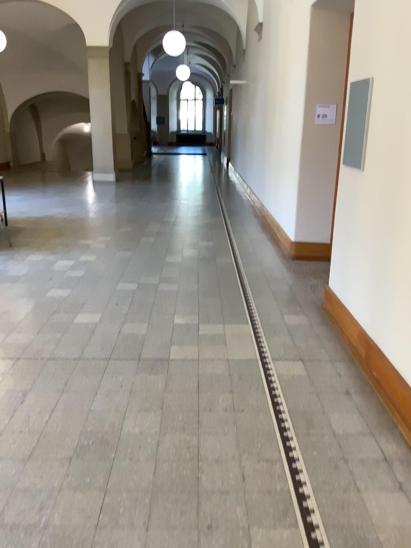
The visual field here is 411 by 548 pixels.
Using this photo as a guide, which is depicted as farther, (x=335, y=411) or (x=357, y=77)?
(x=357, y=77)

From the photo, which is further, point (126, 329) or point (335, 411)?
point (126, 329)

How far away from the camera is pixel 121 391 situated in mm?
2872

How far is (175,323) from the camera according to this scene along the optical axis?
151 inches

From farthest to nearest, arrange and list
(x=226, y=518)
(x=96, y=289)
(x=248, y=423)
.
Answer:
(x=96, y=289)
(x=248, y=423)
(x=226, y=518)

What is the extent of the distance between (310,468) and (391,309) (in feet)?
3.50

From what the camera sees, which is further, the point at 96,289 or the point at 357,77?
the point at 96,289

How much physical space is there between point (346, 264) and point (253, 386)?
4.32ft

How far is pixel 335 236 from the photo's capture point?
3884 mm

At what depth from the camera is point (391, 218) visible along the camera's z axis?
9.16 feet

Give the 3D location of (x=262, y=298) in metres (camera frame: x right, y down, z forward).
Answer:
(0.51, 0.22, 4.36)

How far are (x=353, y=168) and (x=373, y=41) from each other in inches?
32.8

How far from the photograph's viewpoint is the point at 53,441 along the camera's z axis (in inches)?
95.2

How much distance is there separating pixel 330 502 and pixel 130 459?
0.92m

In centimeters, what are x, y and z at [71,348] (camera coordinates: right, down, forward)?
(-94, 52, 341)

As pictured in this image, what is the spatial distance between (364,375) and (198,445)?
1.25 m

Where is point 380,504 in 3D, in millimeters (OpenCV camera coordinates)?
(741, 977, 2066)

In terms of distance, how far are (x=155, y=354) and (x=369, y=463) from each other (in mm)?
1550

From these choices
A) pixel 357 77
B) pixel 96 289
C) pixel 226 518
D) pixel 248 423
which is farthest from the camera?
pixel 96 289

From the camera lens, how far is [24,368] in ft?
10.3

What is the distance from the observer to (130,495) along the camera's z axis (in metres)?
2.08

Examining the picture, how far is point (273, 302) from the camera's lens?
427cm

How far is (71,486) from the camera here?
2122mm
